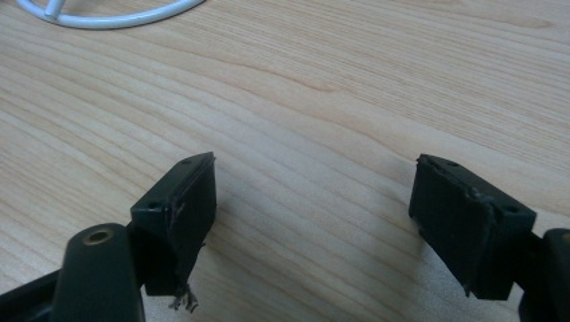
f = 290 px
Give the pixel coordinates of the table. Answer: (323, 87)
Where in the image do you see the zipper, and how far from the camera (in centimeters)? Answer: No zipper in this image
